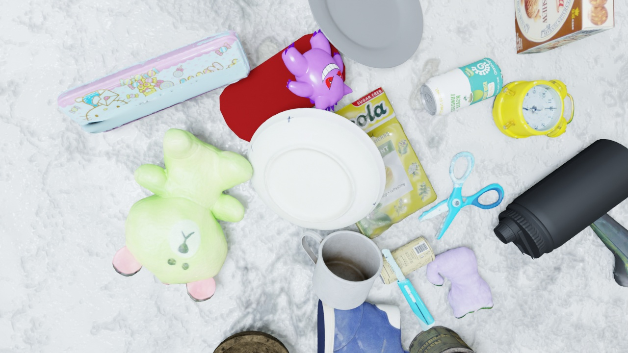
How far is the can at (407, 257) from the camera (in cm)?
63.7
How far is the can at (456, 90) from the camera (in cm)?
62.0
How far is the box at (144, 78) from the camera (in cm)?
54.0
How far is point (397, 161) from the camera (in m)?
0.597
